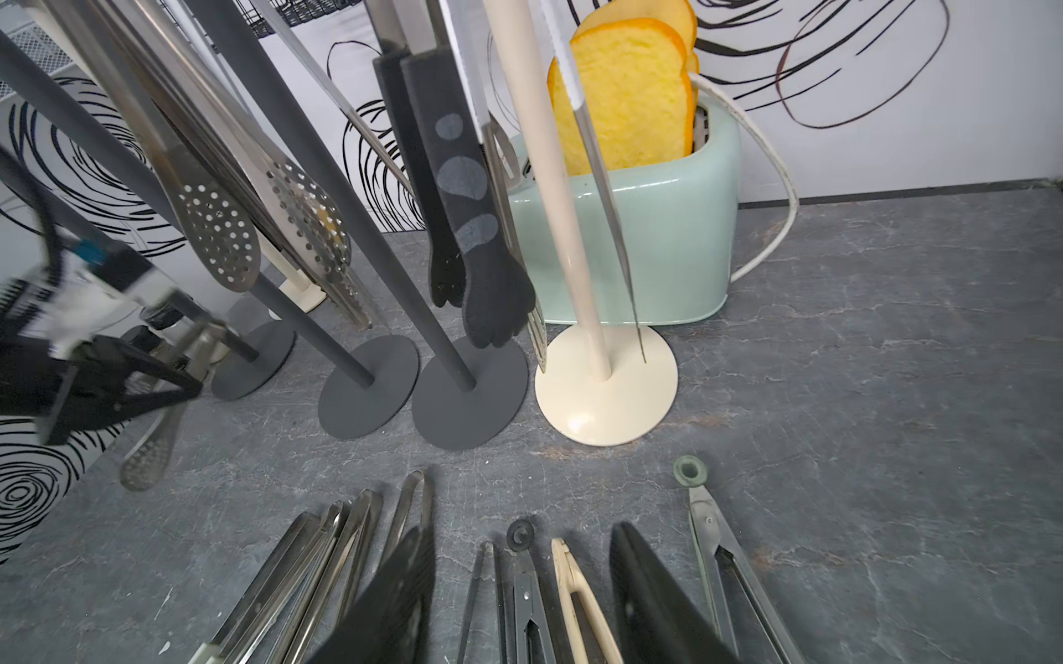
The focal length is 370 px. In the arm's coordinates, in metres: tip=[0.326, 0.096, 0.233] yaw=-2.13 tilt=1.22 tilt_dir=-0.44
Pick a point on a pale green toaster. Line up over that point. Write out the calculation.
Pale green toaster: at (662, 246)
Going straight down, the gripper lands at: (619, 636)
Offset right in the picture ≈ 0.084 m
Offset up in the picture ≈ 0.227 m
Picture right, in the arm's axes = (cos(yaw), sin(yaw)) = (cos(-2.13), sin(-2.13)) = (-0.531, -0.848)
Picture up, in the arm's axes = (-sin(yaw), cos(yaw)) = (0.848, -0.531)
Move = offset right × picture right + offset up × picture up = 0.084 × (-0.531, -0.848) + 0.227 × (0.848, -0.531) = (0.148, -0.192) m
Goal = tip + move = (0.326, 0.096) + (0.148, -0.192) = (0.474, -0.096) m
Length of the move = √(0.148² + (-0.192)²) = 0.242 m
Already lined up (within 0.02 m)? 0.242 ≥ 0.02, so no
